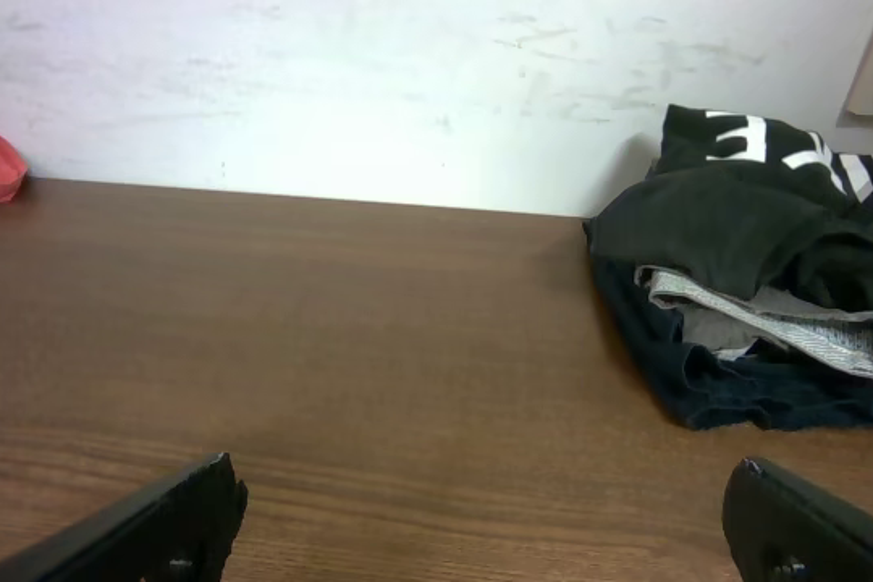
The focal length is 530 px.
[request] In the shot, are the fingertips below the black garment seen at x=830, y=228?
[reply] yes
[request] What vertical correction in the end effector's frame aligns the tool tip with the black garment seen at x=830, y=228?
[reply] 3.5 centimeters down
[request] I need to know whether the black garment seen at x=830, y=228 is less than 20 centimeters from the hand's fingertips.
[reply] no
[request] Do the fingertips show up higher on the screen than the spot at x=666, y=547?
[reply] yes
